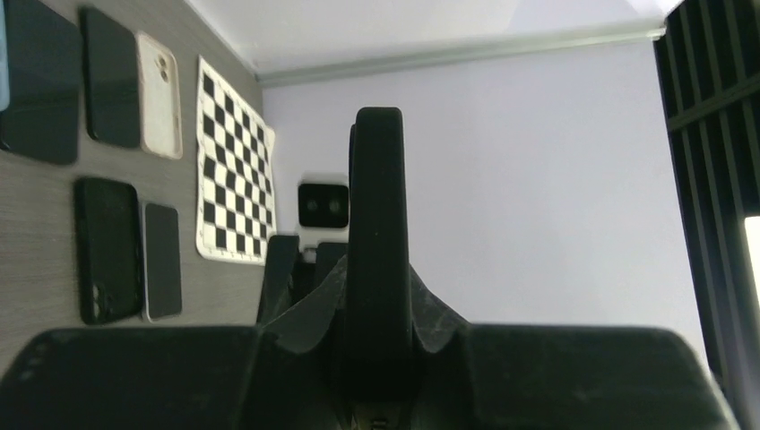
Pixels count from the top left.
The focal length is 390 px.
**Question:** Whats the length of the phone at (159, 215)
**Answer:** 141 mm

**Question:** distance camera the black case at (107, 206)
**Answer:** 407 mm

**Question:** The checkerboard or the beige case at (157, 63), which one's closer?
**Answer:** the beige case

